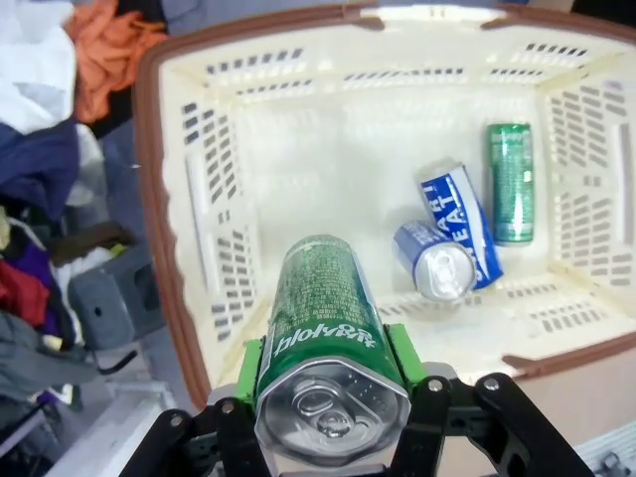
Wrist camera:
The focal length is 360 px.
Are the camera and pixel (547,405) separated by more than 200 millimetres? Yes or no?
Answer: Yes.
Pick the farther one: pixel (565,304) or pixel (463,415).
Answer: Pixel (565,304).
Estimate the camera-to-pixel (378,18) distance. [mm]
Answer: ~186 millimetres.
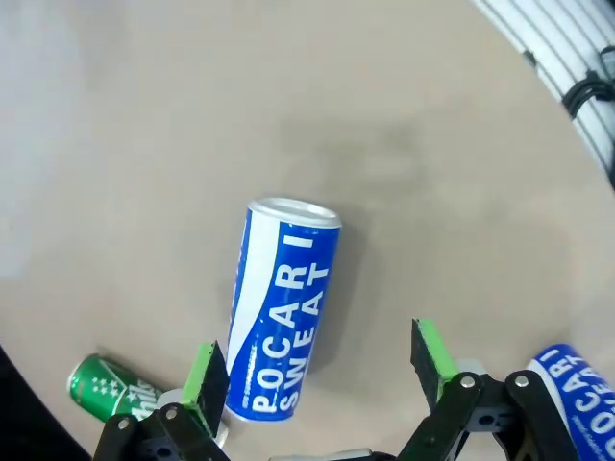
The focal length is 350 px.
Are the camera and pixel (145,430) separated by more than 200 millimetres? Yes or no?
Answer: No.
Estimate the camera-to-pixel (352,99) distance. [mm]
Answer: ~197 millimetres.
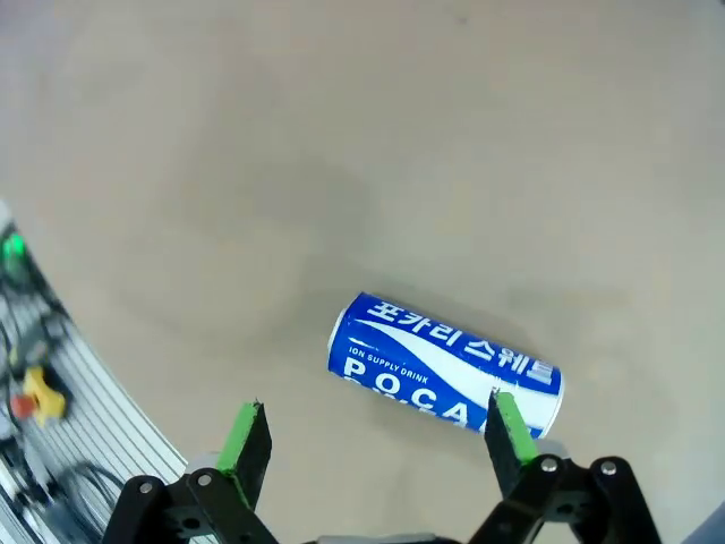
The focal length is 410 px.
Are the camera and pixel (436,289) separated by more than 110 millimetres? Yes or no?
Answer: Yes.
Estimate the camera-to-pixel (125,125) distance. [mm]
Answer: ~321 millimetres.
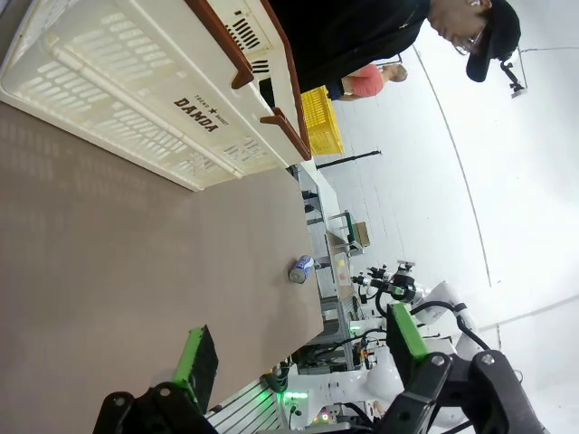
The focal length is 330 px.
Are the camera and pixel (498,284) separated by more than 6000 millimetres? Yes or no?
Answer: No.
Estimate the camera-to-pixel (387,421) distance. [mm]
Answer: ~78 millimetres.
